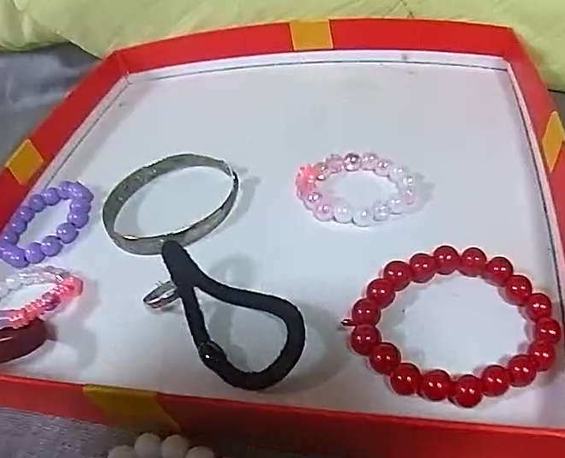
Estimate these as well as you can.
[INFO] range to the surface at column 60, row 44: 0.423 meters
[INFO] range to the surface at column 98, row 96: 0.334 meters
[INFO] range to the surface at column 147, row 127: 0.301 meters
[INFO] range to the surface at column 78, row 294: 0.201 meters
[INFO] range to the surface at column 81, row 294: 0.202 meters
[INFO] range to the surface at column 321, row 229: 0.201 meters
